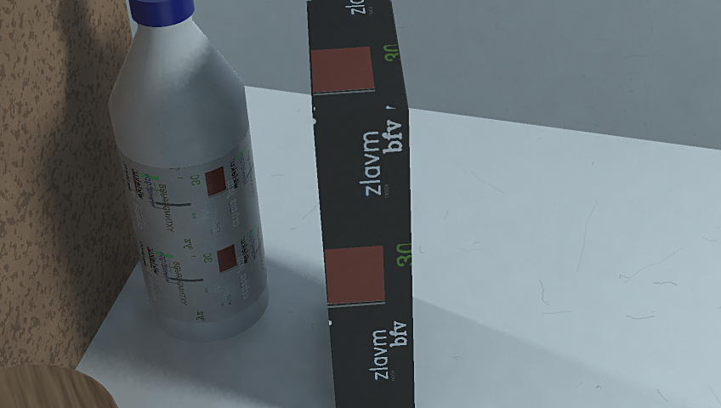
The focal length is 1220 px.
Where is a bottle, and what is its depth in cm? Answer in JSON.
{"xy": [189, 177], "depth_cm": 59.7}
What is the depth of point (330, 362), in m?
0.652
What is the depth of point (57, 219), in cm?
61.4
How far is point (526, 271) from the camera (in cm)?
70.2
